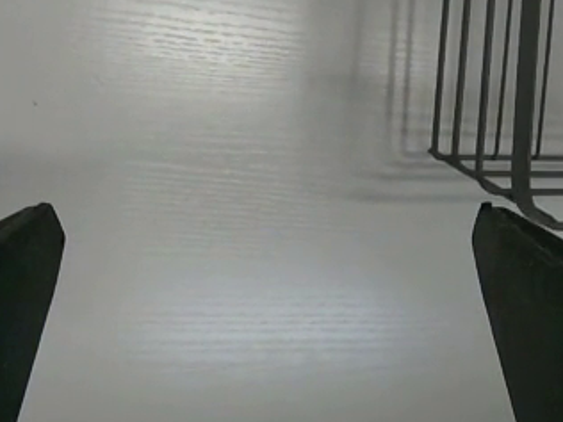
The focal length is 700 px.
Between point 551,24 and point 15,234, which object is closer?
point 15,234

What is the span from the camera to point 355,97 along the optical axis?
0.36 m

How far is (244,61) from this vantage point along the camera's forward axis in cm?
34.0

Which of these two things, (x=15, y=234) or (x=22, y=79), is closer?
(x=15, y=234)

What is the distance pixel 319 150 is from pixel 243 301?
0.287 ft

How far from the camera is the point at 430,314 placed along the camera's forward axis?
0.41 m

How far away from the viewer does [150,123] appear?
330 millimetres

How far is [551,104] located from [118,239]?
0.26 m

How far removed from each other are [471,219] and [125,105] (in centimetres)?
21.0

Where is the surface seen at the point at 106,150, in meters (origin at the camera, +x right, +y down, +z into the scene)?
(-0.082, -0.029, 0.325)

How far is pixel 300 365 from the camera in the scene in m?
0.39

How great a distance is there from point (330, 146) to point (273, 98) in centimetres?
4.1

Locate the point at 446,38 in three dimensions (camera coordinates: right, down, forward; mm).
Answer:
(91, -96, 377)

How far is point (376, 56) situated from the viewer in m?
0.36

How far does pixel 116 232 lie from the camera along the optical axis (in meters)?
0.34

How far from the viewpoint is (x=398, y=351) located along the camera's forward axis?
408 millimetres

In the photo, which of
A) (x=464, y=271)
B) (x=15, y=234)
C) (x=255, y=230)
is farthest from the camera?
(x=464, y=271)

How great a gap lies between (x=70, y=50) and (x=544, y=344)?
0.26m

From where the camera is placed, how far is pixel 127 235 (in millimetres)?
338

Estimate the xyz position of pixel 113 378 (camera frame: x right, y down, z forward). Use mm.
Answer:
(-81, 80, 349)

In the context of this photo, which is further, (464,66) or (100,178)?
(464,66)

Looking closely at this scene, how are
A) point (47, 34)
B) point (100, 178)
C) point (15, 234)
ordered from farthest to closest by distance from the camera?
point (100, 178), point (47, 34), point (15, 234)

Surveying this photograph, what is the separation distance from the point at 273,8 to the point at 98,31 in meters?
0.09
